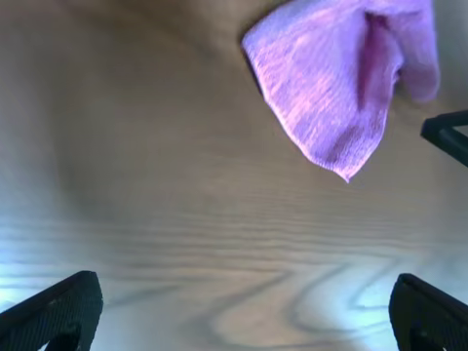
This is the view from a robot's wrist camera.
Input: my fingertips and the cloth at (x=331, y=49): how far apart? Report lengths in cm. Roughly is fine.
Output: 28 centimeters.
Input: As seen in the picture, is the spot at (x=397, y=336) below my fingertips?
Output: Yes.
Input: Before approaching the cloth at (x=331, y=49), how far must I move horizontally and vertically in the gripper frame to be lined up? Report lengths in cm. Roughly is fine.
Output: Right 9 centimeters, up 5 centimeters.
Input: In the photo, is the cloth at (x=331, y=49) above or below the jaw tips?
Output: Above.
